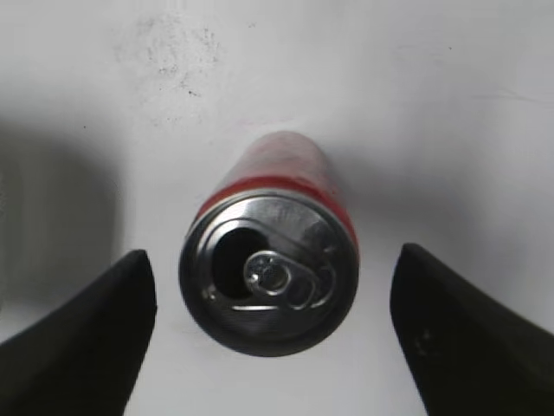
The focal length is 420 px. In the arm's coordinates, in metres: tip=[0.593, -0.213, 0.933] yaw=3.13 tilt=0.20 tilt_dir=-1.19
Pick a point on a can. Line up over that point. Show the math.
Can: at (270, 277)
Spot straight below the gripper: (275, 273)
Gap right in the picture ~ -0.002 m
Gap up in the picture ~ -0.002 m
Picture right, in the arm's axes = (cos(yaw), sin(yaw)) = (cos(3.13), sin(3.13)) = (-1.000, 0.012)
Picture up, in the arm's axes = (-sin(yaw), cos(yaw)) = (-0.012, -1.000)
Move = gap right * picture right + gap up * picture up = -0.002 * (-1.000, 0.012) + (-0.002) * (-0.012, -1.000) = (0.002, 0.002) m
Goal = tip + move = (0.593, -0.213) + (0.002, 0.002) = (0.595, -0.211) m
Distance to move = sqrt(0.002**2 + 0.002**2) = 0.003 m
Lined up before moving (within 0.02 m)? 0.003 < 0.02, so yes
